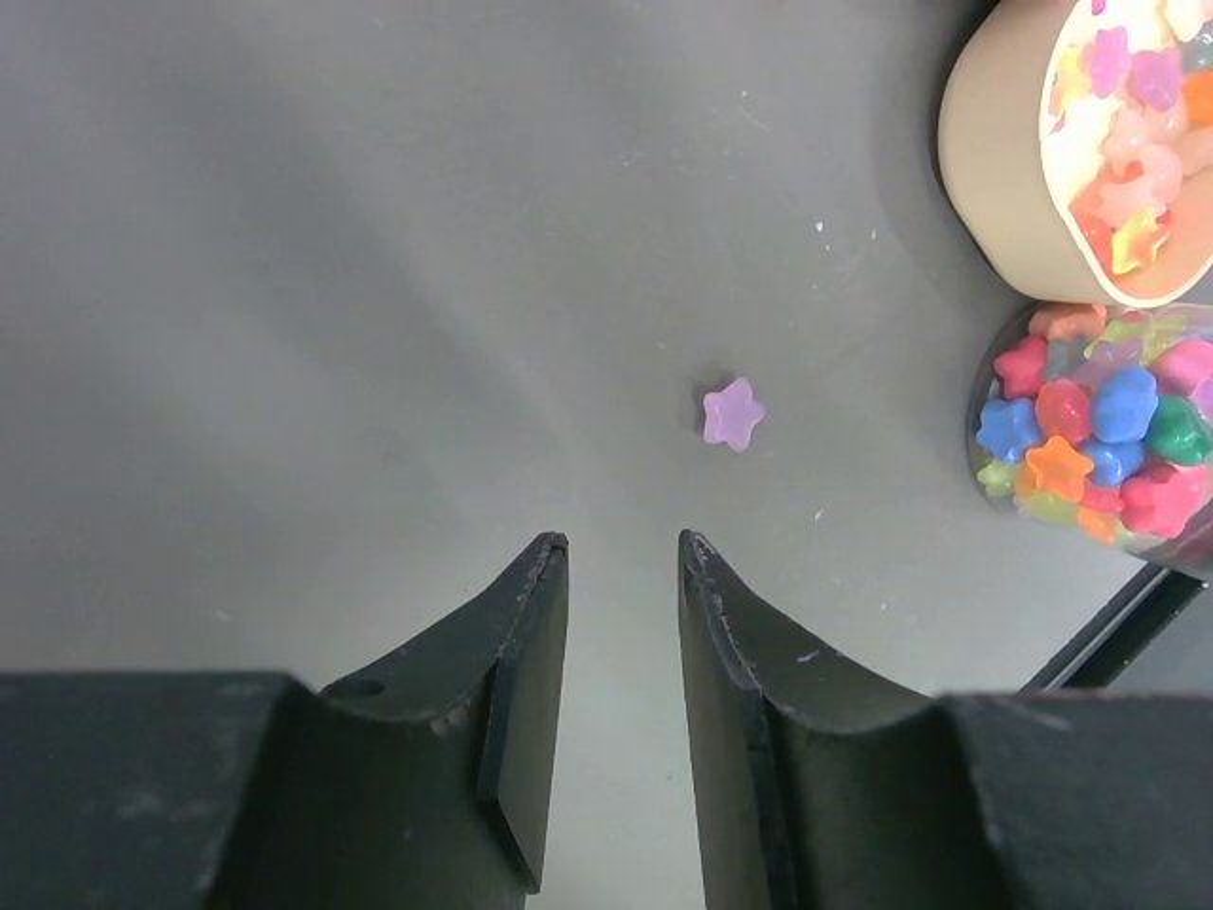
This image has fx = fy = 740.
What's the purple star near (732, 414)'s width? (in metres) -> ~0.020 metres
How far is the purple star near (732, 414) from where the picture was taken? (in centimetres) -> ~22.2 centimetres
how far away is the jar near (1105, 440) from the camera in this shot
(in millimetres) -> ~228 millimetres
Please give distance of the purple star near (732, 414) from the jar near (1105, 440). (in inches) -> ~4.7 inches
